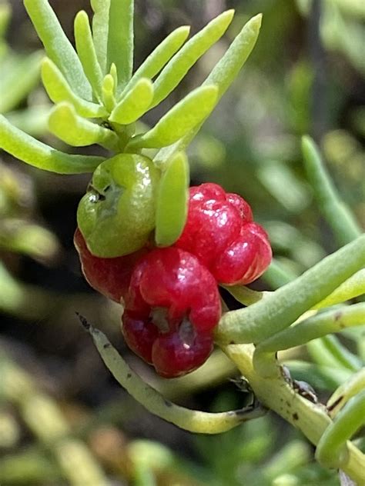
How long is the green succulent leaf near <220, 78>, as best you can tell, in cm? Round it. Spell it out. one centimetre
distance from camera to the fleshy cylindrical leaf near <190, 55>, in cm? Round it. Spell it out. eight centimetres
